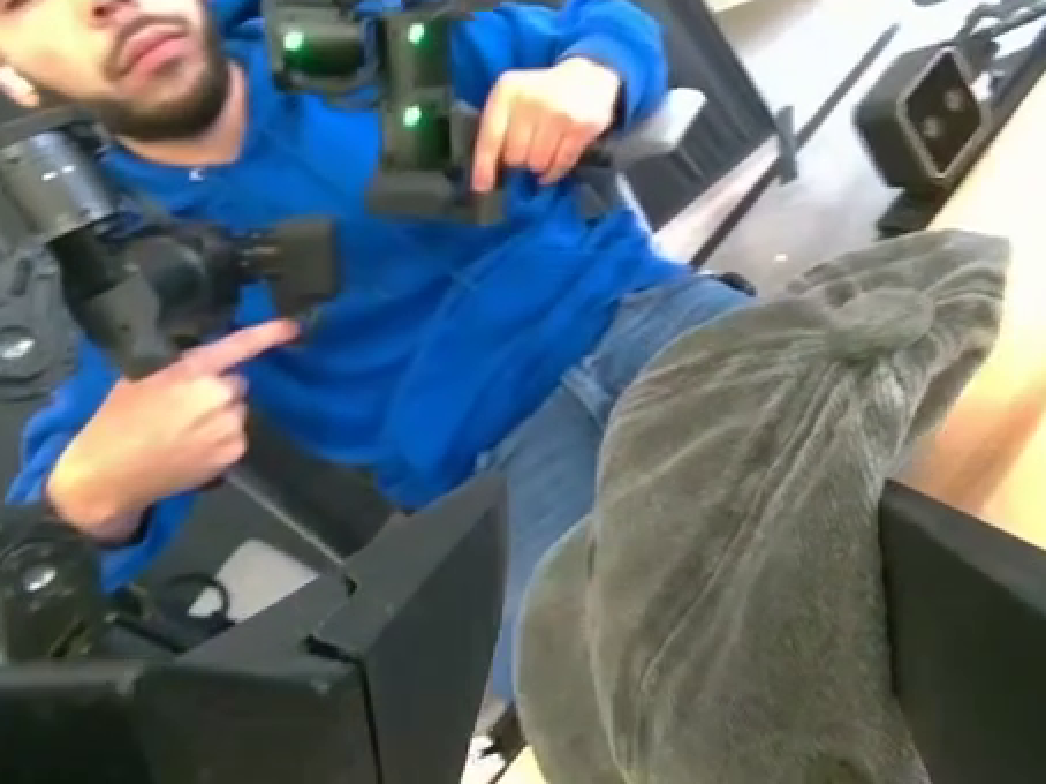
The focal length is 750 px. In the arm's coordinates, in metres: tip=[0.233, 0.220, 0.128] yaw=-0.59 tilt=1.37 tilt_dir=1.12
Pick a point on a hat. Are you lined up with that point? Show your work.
Hat: pixel (766, 487)
Where the gripper would land if lowered straight down: (690, 504)
Offset right in the image: about 0.011 m
Offset up in the image: about -0.001 m
Image right, in the arm's axes = (cos(yaw), sin(yaw)) = (cos(-0.59), sin(-0.59)) = (0.831, -0.556)
Image up, in the arm's axes = (-sin(yaw), cos(yaw)) = (0.556, 0.831)
Move = offset right * image right + offset up * image up = 0.011 * (0.831, -0.556) + (-0.001) * (0.556, 0.831) = (0.009, -0.007) m
Target = tip + move = (0.233, 0.220) + (0.009, -0.007) = (0.242, 0.213) m
Length of the move = sqrt(0.009^2 + (-0.007)^2) = 0.011 m
Lined up (within 0.02 m)? 0.011 < 0.02, so yes
